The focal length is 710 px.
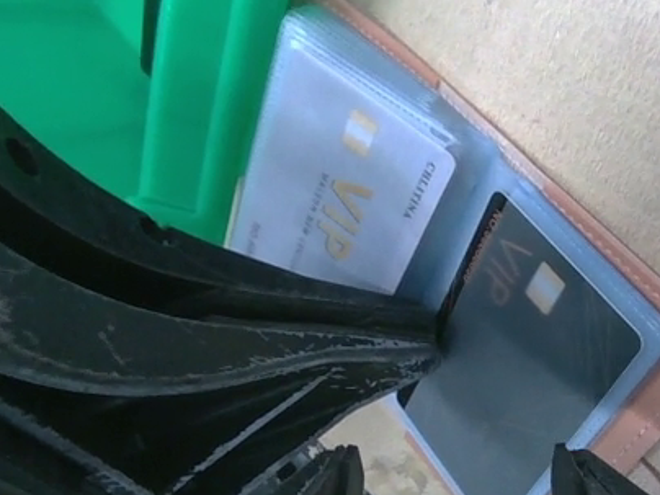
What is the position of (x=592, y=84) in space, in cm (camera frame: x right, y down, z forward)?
(5.9, -3.7, 15.4)

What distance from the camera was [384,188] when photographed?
0.190 m

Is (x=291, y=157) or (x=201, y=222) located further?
(x=201, y=222)

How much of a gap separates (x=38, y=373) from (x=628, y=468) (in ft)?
0.422

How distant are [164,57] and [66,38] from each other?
0.121 m

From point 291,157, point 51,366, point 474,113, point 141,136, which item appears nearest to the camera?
point 51,366

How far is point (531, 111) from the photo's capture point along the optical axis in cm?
16.9

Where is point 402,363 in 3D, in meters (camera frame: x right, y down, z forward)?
(0.020, 0.031, 0.189)

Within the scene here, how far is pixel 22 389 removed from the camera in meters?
0.129

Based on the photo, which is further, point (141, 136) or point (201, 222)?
point (141, 136)

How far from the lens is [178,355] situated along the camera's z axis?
14.5 centimetres

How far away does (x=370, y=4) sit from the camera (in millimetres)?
208

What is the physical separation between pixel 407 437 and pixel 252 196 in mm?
90

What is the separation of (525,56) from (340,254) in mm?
76

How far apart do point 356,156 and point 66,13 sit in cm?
19.4

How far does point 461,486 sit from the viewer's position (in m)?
0.204

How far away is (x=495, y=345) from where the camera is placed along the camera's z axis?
7.17 inches

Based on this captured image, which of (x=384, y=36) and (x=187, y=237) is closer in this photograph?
(x=187, y=237)

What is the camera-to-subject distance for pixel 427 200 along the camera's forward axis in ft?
0.596

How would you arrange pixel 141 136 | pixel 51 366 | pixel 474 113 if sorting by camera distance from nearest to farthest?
pixel 51 366 < pixel 474 113 < pixel 141 136

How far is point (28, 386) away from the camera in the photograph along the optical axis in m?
0.132

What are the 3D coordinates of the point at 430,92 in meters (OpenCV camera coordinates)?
(0.027, -0.041, 0.188)

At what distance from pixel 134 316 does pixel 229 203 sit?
10.0cm
